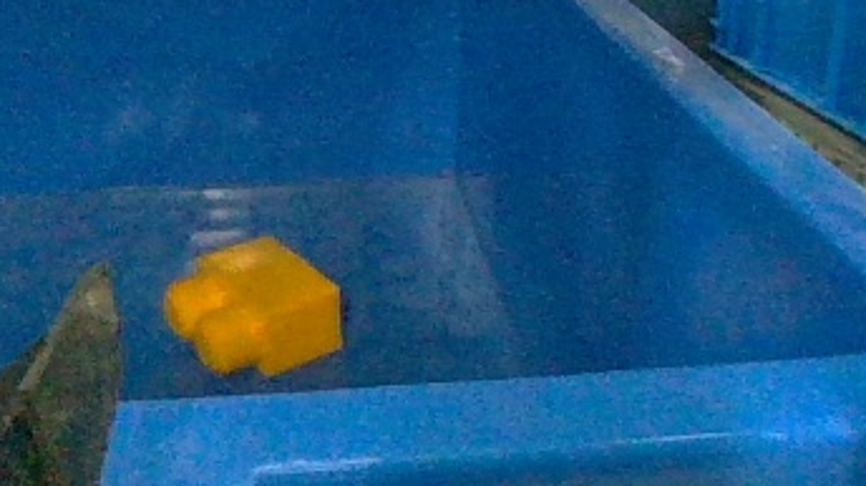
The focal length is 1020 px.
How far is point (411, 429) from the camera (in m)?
0.134
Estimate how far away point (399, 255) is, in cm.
52.1
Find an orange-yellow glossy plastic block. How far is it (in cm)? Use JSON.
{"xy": [255, 305], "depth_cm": 41.8}
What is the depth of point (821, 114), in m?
0.795
